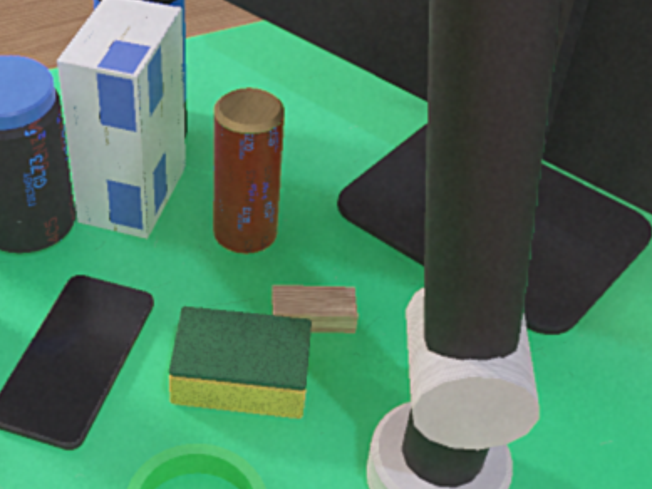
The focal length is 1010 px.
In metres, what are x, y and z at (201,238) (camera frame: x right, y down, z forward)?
(-0.102, -0.005, 0.828)

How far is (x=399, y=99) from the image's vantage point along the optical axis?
981 millimetres

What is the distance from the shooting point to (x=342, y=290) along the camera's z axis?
77.1 centimetres

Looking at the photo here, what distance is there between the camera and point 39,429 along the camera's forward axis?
2.210ft

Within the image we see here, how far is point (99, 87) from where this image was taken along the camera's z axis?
0.722m

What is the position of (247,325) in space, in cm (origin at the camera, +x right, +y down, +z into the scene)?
(-5.6, 5.8, 71.5)

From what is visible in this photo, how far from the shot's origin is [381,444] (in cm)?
66.1

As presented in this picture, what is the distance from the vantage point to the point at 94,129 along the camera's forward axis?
75.1cm

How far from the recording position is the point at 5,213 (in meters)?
0.759

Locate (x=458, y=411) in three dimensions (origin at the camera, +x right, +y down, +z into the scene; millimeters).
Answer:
(72, 92, 567)

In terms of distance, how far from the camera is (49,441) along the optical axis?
67.0 centimetres

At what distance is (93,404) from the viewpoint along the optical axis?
69.3cm
